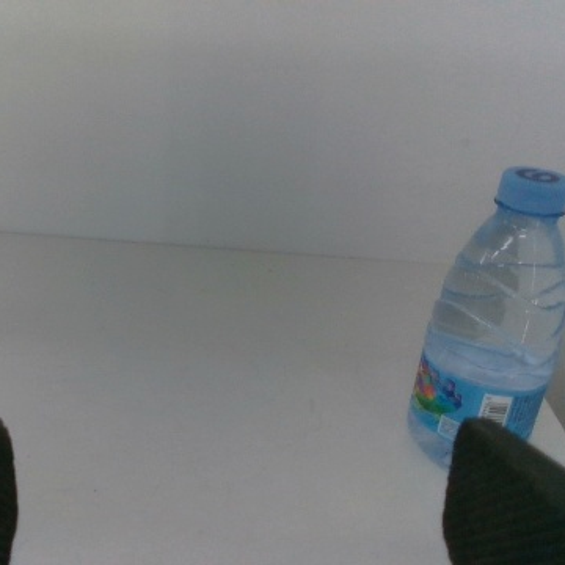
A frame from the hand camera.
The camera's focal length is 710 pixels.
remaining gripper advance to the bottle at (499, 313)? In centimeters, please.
22.9 centimeters

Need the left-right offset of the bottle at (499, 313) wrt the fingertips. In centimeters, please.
14.5 centimeters to the right

